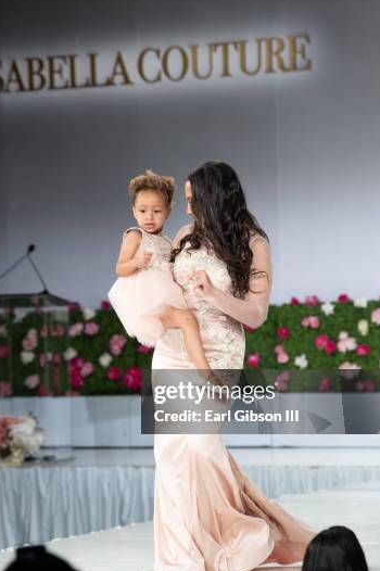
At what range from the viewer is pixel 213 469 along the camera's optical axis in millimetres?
7561

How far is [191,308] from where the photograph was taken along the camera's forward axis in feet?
25.0

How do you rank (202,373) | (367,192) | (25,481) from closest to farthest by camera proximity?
1. (202,373)
2. (25,481)
3. (367,192)

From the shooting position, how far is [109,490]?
14376 mm

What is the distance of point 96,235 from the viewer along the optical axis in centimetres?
1801

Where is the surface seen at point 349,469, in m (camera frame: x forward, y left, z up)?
(14.17, -0.94, -1.09)

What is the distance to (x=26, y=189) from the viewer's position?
18.3 metres

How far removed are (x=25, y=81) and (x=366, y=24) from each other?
9.11 feet

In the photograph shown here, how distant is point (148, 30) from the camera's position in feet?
58.6

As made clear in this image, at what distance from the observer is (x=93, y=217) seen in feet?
59.2

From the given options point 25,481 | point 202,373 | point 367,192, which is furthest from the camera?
point 367,192

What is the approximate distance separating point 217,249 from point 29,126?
1087 cm

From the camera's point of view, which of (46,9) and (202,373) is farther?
(46,9)

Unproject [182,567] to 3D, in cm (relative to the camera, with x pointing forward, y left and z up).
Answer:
(744, 2, -88)

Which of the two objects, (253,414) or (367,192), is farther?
(367,192)

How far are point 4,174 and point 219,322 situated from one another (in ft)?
35.7

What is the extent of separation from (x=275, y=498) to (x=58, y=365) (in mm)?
4006

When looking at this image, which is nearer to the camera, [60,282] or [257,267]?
[257,267]

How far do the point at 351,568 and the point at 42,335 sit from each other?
11590mm

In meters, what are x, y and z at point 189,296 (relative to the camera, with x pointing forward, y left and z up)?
(7.62, 0.00, -0.04)

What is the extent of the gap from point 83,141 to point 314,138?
6.12 feet

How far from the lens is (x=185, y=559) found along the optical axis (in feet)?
24.4

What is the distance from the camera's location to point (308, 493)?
1282 centimetres
